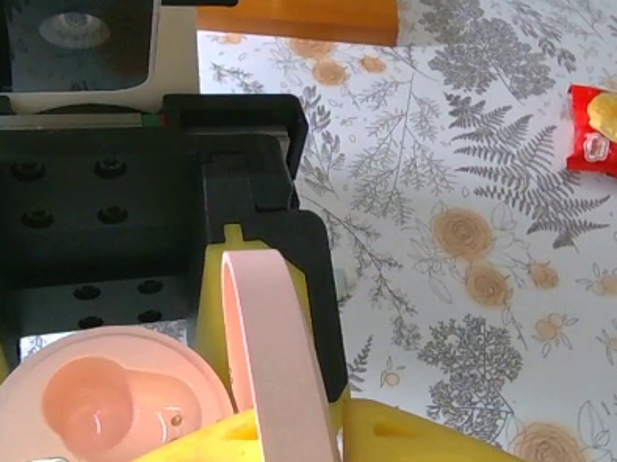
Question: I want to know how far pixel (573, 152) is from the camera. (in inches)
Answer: It's about 17.5 inches away.

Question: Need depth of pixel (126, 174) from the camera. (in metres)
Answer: Approximately 0.132 metres.

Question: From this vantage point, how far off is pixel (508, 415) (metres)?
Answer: 0.339 metres, roughly.

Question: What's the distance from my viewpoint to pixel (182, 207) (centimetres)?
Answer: Looks like 14.3 centimetres.

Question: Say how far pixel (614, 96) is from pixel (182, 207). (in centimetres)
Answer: About 42.6 centimetres, straight-line.

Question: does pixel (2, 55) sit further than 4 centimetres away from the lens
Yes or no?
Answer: yes

